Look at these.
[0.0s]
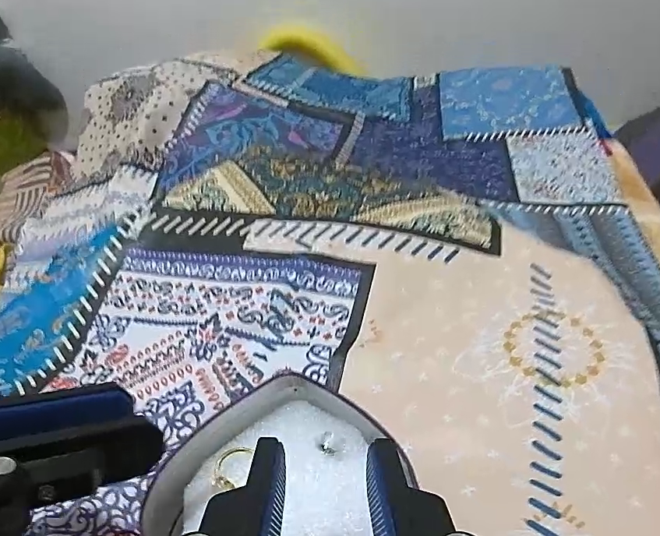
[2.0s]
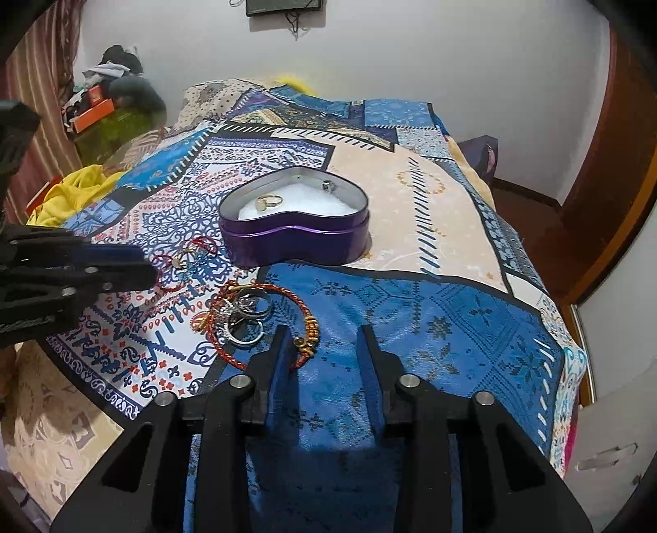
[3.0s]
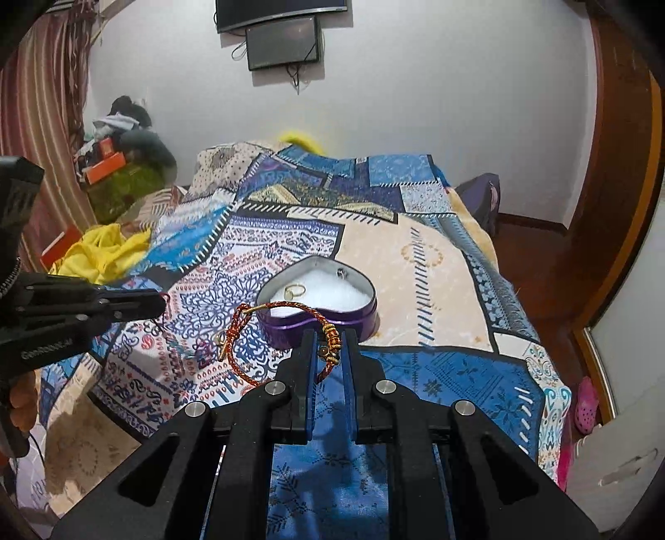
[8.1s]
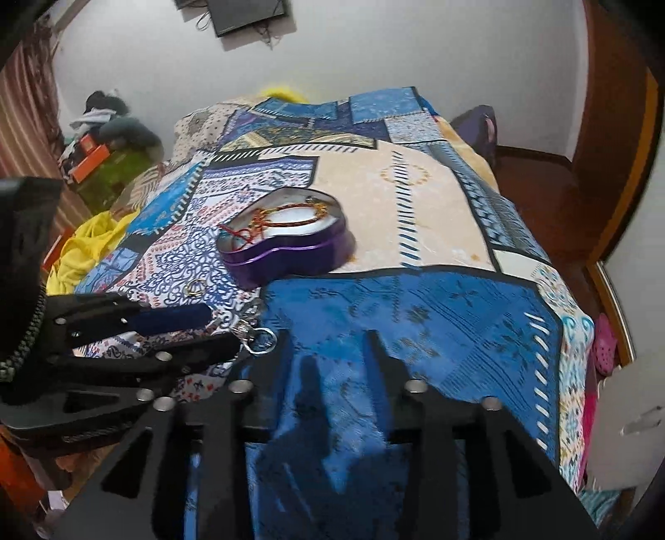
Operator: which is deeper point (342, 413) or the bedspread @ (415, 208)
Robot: The bedspread @ (415, 208)
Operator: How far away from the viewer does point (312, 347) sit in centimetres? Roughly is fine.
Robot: Around 14 cm
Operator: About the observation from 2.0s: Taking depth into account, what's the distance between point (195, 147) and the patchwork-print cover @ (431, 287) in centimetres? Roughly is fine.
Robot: Around 33 cm
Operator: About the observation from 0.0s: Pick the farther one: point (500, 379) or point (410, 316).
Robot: Point (410, 316)
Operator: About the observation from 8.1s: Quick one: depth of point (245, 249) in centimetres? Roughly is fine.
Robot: Around 17 cm
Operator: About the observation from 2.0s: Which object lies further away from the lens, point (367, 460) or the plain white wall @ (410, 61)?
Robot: The plain white wall @ (410, 61)
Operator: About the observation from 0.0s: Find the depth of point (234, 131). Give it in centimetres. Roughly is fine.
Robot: Around 56 cm
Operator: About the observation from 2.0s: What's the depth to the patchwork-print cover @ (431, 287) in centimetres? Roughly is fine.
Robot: Around 14 cm
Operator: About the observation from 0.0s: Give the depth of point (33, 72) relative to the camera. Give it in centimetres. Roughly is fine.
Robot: Around 140 cm
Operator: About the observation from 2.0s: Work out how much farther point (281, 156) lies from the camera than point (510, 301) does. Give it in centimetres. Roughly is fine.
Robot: Around 13 cm
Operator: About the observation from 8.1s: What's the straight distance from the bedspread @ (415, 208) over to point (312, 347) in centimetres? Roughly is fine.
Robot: Around 15 cm
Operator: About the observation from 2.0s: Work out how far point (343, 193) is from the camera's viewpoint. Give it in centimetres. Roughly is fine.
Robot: Around 19 cm
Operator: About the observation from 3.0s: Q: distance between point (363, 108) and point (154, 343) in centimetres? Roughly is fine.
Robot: Around 144 cm
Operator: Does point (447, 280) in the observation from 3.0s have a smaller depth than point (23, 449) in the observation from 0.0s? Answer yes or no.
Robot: No
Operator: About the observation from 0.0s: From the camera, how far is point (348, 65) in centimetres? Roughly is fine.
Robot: Around 134 cm
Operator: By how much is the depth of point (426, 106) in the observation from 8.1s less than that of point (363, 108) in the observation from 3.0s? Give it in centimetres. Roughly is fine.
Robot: 64 cm
